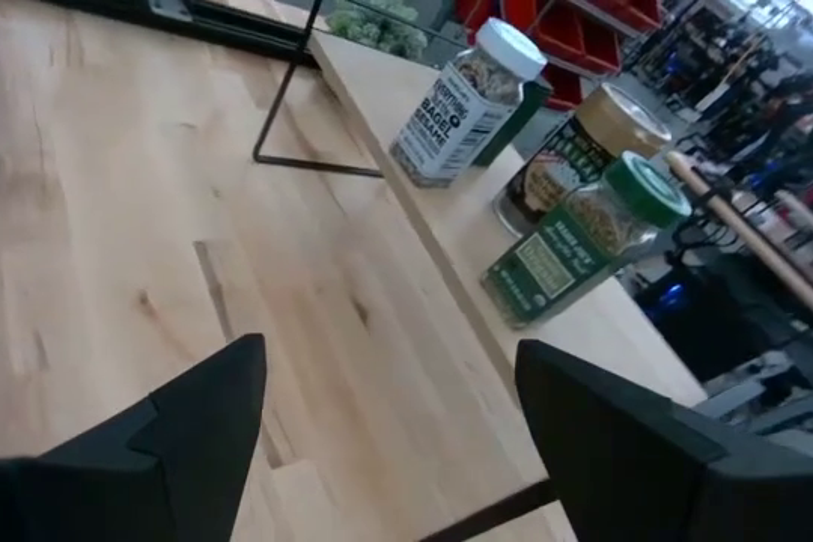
The gripper's remaining advance to be level with the lid at pixel (508, 45) is 21.6 cm.
The gripper's remaining advance to be level with the green-lidded jar at pixel (595, 232) is 14.6 cm.
The sideways and vertical offset from the gripper's axis to the lid at pixel (508, 45) is 8.2 cm to the right and 8.1 cm up.
